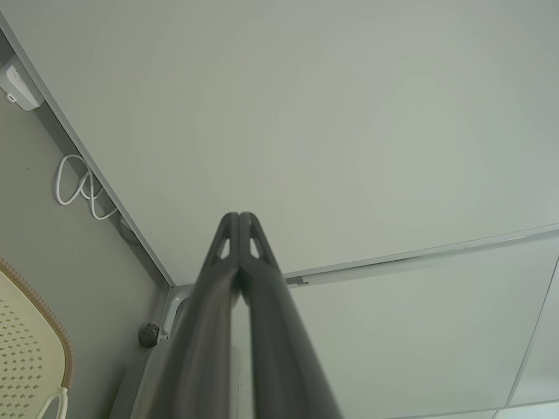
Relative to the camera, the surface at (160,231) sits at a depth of 31 inches.
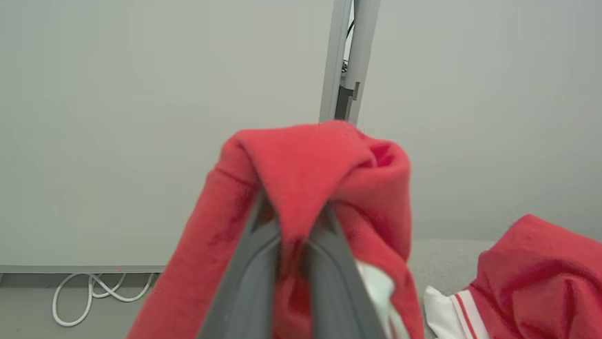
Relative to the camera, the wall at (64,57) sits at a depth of 21 inches.
